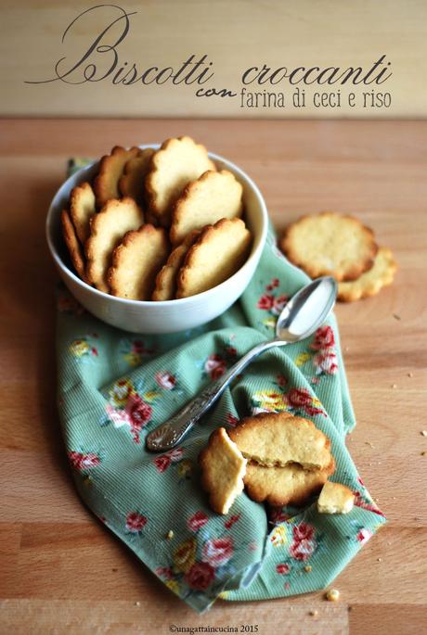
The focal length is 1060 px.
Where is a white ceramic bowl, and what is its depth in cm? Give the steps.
Location: (165, 309)
Opposite edges: (61, 277), (258, 259)
Span in the image = √((258 - 61)² + (277 - 259)²) = 198 px
Actual span ≈ 11.5 cm
Depth = focal length × actual span / span in the image = 1060 × 11.5 / 198 = 61.6 cm
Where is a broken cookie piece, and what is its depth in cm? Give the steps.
Location: (222, 471)
Opposite edges: (220, 427), (224, 513)
Span in the image = √((224 - 220)² + (513 - 427)²) = 86 px
Actual span ≈ 4.5 cm
Depth = focal length × actual span / span in the image = 1060 × 4.5 / 86 = 55.5 cm
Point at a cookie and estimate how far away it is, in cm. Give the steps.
Location: (282, 441)
Opposite edges: (229, 431), (329, 451)
Span in the image = √((329 - 229)² + (451 - 431)²) = 102 px
Actual span ≈ 5.5 cm
Depth = focal length × actual span / span in the image = 1060 × 5.5 / 102 = 57.2 cm
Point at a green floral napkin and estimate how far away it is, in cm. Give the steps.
Location: (171, 478)
Opposite edges: (62, 289), (307, 590)
Span in the image = √((307 - 62)² + (590 - 289)²) = 388 px
Actual span ≈ 21.6 cm
Depth = focal length × actual span / span in the image = 1060 × 21.6 / 388 = 59.0 cm
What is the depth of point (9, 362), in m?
0.638
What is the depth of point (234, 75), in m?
0.720
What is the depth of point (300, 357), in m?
0.634
